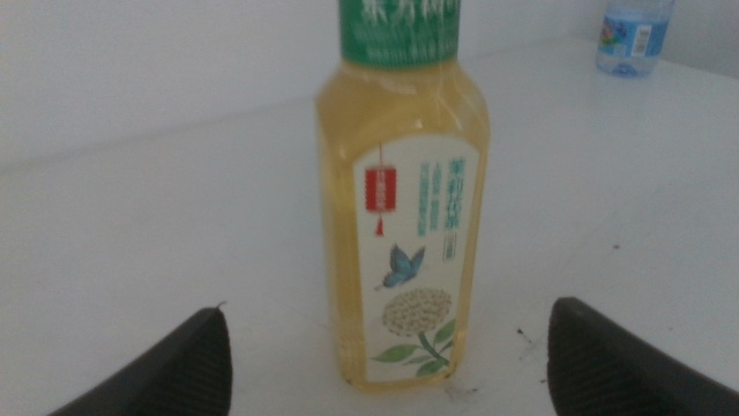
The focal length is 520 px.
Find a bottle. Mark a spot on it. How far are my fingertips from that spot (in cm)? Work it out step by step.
Where the fingertips would meet: at (386, 344), depth ≈ 11.9 cm
Bottle: at (637, 17), depth ≈ 53.0 cm
Forward = object depth − fingertip depth = 53.0 − 11.9 = 41.1 cm
Right of the fingertips ≈ 26.7 cm
Down from the fingertips ≈ -22.3 cm
Total distance = √(forward² + right² + down²) = √(41.1² + 26.7² + (-22.3)²) = 53.8 cm
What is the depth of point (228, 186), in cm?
40.9
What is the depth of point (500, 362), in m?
0.254
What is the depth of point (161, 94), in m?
0.472
